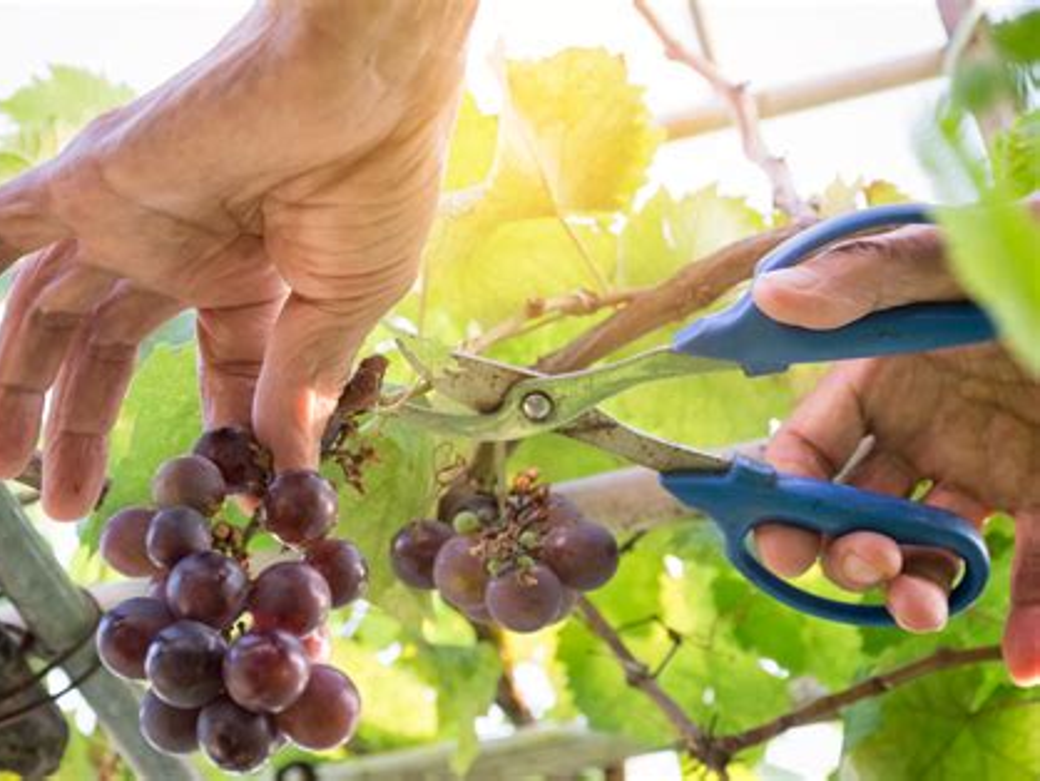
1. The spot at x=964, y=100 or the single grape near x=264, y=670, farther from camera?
the single grape near x=264, y=670
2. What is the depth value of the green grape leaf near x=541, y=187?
Close to 864 millimeters.
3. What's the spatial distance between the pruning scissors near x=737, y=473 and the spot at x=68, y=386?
Somewhere around 191 millimeters.
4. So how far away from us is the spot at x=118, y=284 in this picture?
636 millimeters or so.
